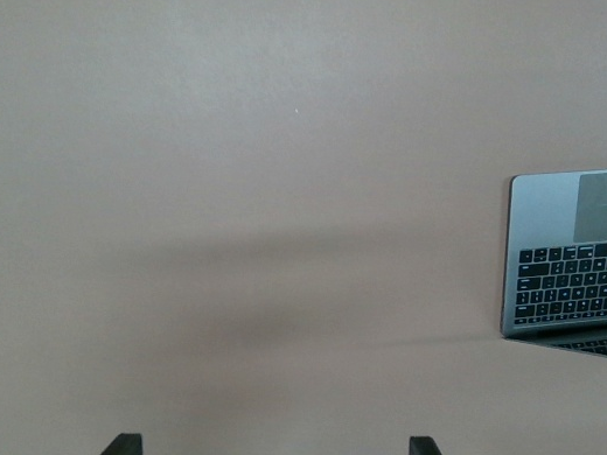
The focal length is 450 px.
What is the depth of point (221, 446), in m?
0.60
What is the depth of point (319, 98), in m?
0.49
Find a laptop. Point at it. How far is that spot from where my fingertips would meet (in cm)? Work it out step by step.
Where the fingertips would meet: pixel (277, 445), depth ≈ 16.4 cm
Laptop: pixel (591, 237), depth ≈ 56.1 cm
Forward = object depth - fingertip depth = 56.1 - 16.4 = 39.7 cm
Right of the fingertips ≈ 36.7 cm
Down from the fingertips ≈ -10.9 cm
Straight-line distance = √(forward² + right² + down²) = √(39.7² + 36.7² + (-10.9)²) = 55.2 cm
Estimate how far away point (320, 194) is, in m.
0.52
